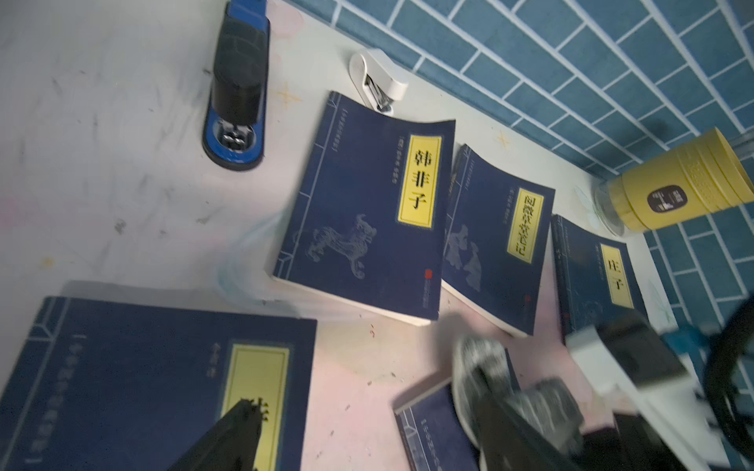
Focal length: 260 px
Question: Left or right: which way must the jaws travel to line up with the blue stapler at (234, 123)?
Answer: left

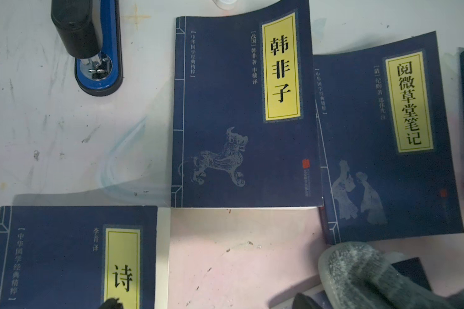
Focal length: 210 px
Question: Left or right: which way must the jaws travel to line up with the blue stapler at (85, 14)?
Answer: left

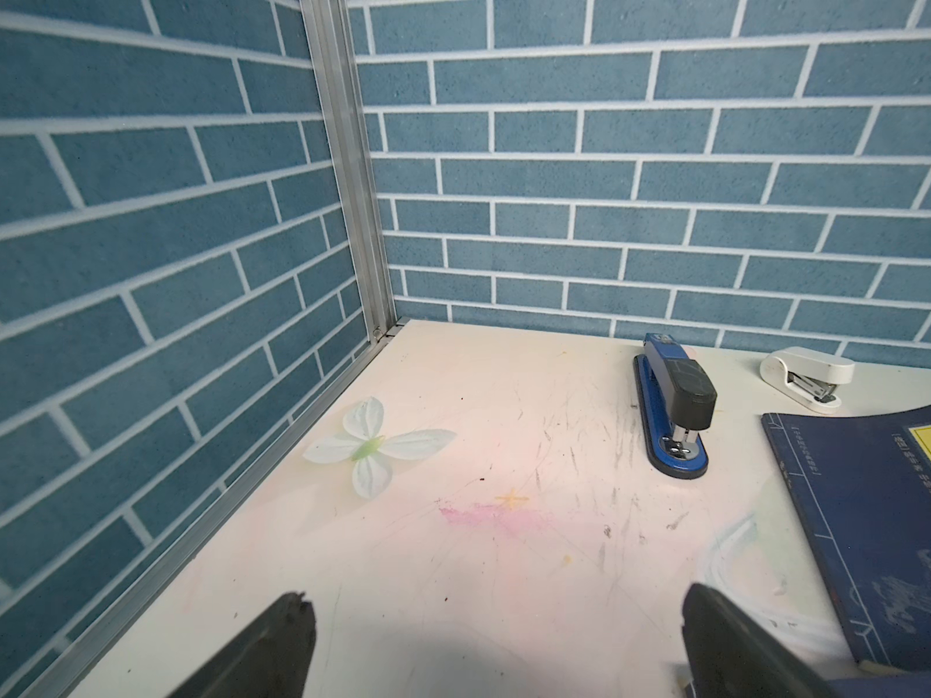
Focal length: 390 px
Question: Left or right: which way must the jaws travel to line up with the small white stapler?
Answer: right

